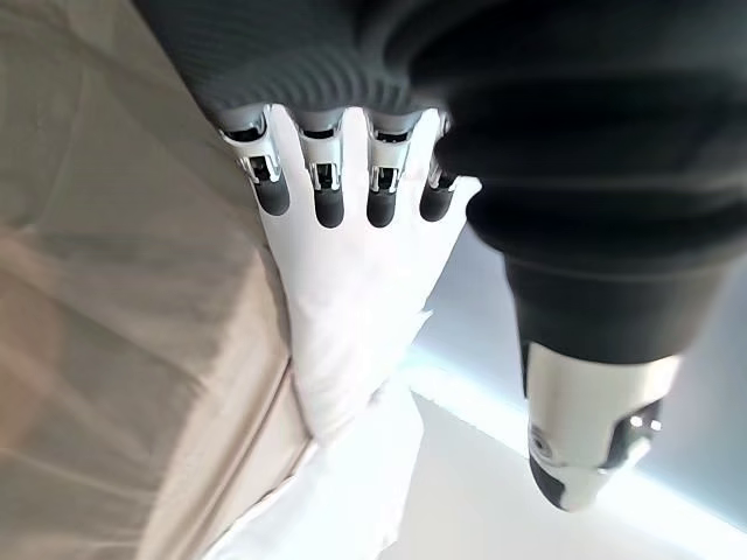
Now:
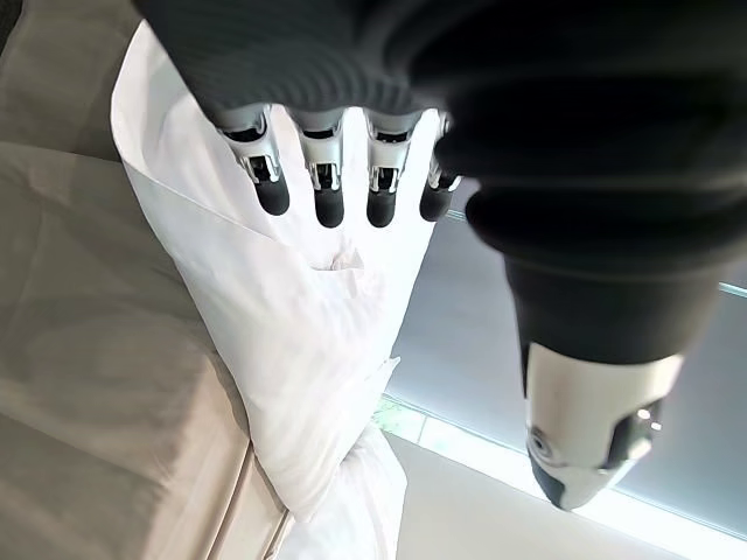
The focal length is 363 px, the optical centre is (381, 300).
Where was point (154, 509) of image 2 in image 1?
[190, 406]
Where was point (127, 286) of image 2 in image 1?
[176, 160]
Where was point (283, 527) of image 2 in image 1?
[305, 453]
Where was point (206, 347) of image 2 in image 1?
[257, 238]
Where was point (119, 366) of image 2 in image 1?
[163, 251]
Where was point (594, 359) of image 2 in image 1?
on the gripper
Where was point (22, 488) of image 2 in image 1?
[58, 368]
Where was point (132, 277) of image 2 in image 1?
[182, 150]
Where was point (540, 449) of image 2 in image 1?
on the gripper
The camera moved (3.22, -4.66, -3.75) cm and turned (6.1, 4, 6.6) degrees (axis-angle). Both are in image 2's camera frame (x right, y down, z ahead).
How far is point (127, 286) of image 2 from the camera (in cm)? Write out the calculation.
Match in image 1: (176, 160)
Lens distortion: small
Corrected for the turn = (176, 160) rotated by (-6.1, -4, -6.6) degrees = (135, 223)
Shift in y = 223 - 286 = -63 px
Pixels from centre = 223 - 300 = -77 px
Depth = (focal length * move down - pixels from centre * move ahead) / shift = (363 * (-4.66) - (-77) * (-3.75)) / (-63) = (-1691.58 - 288.75) / (-63) = -1980.33 / (-63) = 31.4 cm
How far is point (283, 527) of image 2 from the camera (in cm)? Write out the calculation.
Match in image 1: (305, 453)
Lens distortion: small
Corrected for the turn = (305, 453) rotated by (-6.1, -4, -6.6) degrees = (295, 514)
Shift in y = 514 - 527 = -13 px
Pixels from centre = 514 - 300 = 214 px
Depth = (focal length * move down - pixels from centre * move ahead) / shift = (363 * (-4.66) - 214 * (-3.75)) / (-13) = (-1691.58 - (-802.5)) / (-13) = -889.08 / (-13) = 68.4 cm
